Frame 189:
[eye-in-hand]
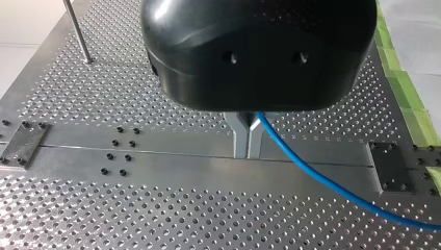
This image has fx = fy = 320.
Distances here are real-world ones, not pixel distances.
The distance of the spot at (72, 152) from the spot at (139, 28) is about 39 cm.
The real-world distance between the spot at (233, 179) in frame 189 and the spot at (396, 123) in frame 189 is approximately 34 cm.
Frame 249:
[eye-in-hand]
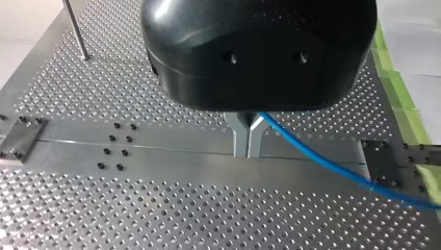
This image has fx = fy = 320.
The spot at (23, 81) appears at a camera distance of 65 cm.
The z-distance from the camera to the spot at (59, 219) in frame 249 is 46 cm.
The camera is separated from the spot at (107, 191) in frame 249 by 50 cm.
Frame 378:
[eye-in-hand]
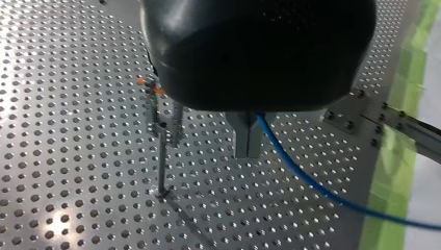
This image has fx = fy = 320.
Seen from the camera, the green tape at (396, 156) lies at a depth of 45 cm.
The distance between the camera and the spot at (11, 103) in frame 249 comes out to 61 cm.
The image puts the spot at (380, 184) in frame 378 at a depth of 42 cm.
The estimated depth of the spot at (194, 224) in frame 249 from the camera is 47 cm.
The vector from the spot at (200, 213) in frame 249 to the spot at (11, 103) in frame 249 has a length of 43 cm.
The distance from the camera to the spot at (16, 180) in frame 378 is 34 cm.
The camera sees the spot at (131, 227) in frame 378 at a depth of 33 cm.
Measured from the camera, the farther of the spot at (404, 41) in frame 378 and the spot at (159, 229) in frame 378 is the spot at (404, 41) in frame 378.
